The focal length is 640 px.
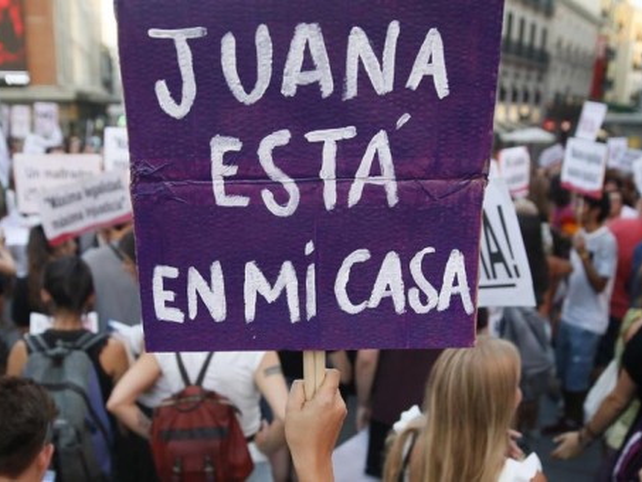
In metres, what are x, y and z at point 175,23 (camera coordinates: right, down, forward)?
(-0.28, -0.41, 1.20)

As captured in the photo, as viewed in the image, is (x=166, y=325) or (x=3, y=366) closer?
(x=166, y=325)

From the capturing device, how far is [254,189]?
130cm

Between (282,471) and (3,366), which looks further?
(3,366)

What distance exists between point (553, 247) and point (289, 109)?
4.00 meters

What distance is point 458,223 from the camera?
1332 millimetres

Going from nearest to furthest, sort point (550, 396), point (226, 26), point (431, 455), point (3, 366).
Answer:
point (226, 26) → point (431, 455) → point (3, 366) → point (550, 396)

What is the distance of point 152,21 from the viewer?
3.94ft

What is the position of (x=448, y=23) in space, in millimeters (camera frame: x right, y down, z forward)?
(243, -417, 1245)

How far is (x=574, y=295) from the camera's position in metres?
4.80

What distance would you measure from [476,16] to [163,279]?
81cm

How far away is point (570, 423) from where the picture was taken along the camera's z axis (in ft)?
16.1

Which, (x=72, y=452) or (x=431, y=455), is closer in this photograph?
(x=431, y=455)

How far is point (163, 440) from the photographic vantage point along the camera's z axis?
7.40ft

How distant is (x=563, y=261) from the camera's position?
485 cm

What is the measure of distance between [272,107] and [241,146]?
0.10m

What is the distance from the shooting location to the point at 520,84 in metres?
41.8

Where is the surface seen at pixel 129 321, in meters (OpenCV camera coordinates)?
(-1.10, 0.46, 3.62)

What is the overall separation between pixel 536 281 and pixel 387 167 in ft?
9.02

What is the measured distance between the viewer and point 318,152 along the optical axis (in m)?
1.29

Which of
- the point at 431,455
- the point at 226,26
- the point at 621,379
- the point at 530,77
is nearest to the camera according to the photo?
the point at 226,26

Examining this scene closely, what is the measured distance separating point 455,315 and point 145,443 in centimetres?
192

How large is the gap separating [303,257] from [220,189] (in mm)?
223
